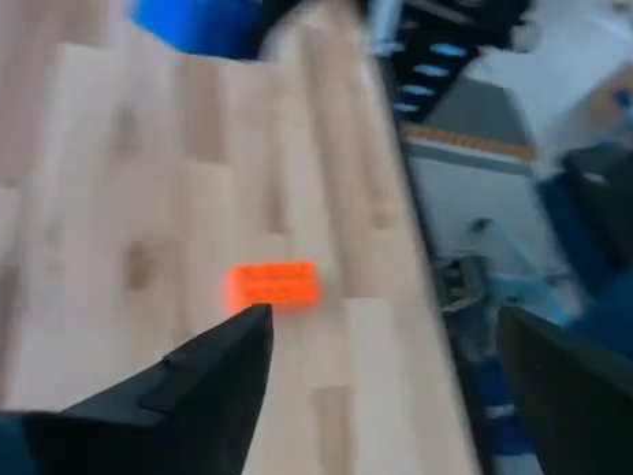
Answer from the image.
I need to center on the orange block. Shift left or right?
left
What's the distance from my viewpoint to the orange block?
around 33.0 centimetres
